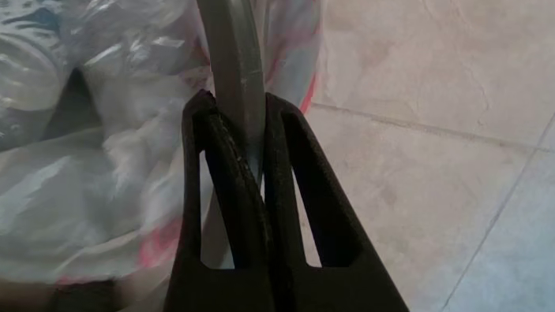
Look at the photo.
How far into the scene is the surface at x=445, y=117, counting from the camera in metres? 0.505
Let me know the depth of the surface at x=485, y=94. In metres, please. 0.493
Checking: how far is the surface at x=530, y=40 from my camera right now in metres? 0.463
Compare the surface at x=415, y=247 with the surface at x=476, y=96: which one is closer to the camera? surface at x=476, y=96
Depth to the surface at x=456, y=185, please. In metres, please. 0.546
